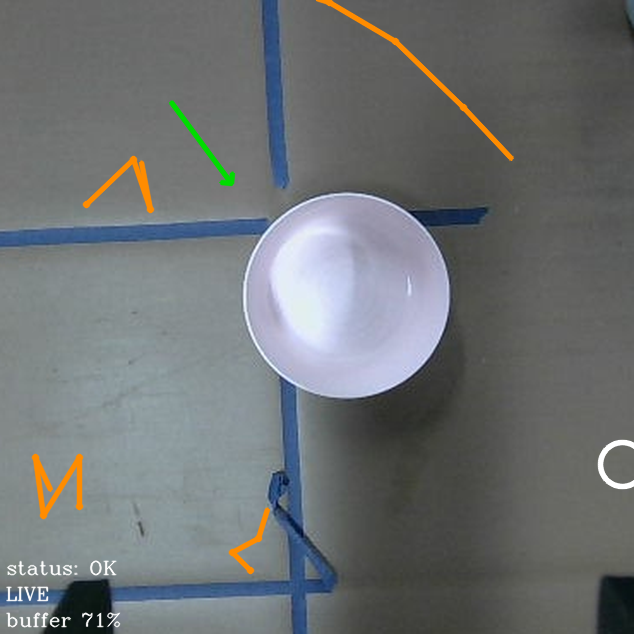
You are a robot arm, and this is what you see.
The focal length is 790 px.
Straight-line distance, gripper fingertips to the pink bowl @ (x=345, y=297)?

approx. 34.3 cm

